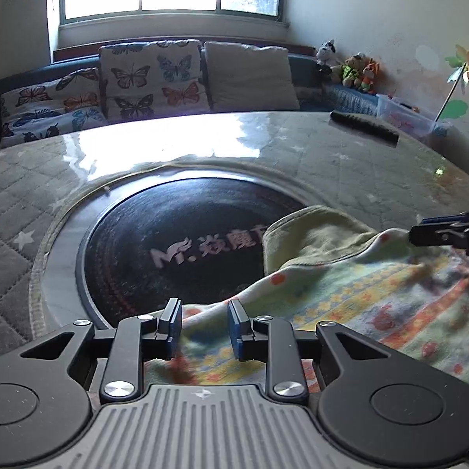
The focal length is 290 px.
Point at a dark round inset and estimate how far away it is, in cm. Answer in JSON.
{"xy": [171, 234], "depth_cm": 26.0}
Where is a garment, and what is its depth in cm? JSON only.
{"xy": [379, 305], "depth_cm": 16.5}
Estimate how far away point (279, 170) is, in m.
0.35
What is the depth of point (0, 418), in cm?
3.8
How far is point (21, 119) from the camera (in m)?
1.25
